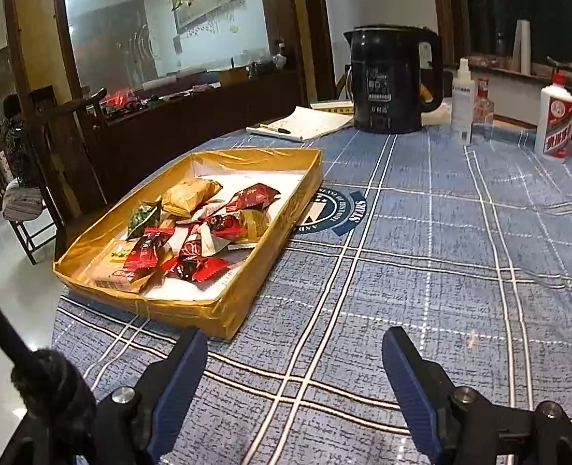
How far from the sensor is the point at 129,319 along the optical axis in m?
0.260

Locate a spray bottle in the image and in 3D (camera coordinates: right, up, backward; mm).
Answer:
[462,99], at (330, 254, -497)

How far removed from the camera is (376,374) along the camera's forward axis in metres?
0.190

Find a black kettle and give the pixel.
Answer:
[394, 79]

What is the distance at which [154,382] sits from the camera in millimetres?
77

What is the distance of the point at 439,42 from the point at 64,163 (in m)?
1.431

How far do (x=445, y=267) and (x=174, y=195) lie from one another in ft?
1.044

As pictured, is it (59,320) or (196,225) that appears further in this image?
(196,225)

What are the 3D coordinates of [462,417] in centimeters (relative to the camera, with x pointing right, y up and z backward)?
(4.7, -4.9, -6.5)

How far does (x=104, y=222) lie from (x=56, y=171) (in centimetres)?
116.9

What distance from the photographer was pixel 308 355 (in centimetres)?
21.1

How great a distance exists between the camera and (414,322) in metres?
0.221

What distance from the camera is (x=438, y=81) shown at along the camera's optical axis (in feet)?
1.848

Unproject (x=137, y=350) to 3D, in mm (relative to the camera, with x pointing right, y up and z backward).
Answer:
(-122, -94, -228)

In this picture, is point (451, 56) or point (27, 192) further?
point (27, 192)

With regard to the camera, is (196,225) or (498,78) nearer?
(196,225)

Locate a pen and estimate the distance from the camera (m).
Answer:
(281,129), 0.690 m

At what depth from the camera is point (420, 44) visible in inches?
22.18

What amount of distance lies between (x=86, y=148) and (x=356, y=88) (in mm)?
1152

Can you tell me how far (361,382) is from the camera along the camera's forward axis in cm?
18.6

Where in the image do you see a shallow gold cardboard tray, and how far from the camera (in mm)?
(241,307), 239 mm

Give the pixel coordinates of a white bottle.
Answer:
(556, 117)
